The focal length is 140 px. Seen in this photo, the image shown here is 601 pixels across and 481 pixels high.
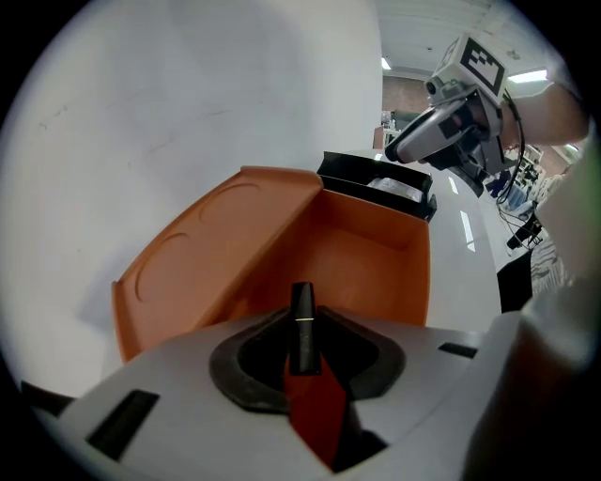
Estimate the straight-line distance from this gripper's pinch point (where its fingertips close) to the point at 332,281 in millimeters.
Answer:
45

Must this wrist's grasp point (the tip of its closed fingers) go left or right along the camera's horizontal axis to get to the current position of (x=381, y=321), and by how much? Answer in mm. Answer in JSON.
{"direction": "right", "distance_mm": 38}

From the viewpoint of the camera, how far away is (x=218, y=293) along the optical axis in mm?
86

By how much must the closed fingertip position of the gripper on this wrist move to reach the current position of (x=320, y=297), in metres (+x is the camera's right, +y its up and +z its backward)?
(0.012, -0.006, -0.026)

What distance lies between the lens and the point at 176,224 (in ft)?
0.455

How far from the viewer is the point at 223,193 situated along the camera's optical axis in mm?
170

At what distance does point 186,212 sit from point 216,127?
0.617 feet

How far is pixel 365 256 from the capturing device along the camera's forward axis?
0.527 feet

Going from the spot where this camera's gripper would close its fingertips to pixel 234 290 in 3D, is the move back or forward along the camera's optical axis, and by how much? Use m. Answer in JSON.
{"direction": "back", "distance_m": 0.021}

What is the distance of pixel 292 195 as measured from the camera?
0.148 m

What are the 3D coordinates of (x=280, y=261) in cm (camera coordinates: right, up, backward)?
(-2.2, -2.5, -15.2)

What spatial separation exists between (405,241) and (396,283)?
1.93 inches

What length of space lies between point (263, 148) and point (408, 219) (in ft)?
1.118

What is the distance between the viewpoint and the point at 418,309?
0.077 metres

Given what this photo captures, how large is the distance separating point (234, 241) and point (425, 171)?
1.668 ft

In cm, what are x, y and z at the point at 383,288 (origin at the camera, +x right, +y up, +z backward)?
(8.8, -5.3, -13.4)

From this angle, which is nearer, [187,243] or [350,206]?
[187,243]

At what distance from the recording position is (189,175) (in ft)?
0.674

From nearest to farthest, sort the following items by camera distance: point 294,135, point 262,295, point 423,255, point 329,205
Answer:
point 423,255 < point 262,295 < point 329,205 < point 294,135

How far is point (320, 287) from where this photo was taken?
143 millimetres

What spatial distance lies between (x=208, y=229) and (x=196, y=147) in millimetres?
193

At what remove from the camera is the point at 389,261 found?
15.2cm

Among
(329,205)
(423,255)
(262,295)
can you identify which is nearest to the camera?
(423,255)

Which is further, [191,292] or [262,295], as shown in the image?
[262,295]

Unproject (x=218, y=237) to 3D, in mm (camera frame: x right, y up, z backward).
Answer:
(-76, 1, -120)
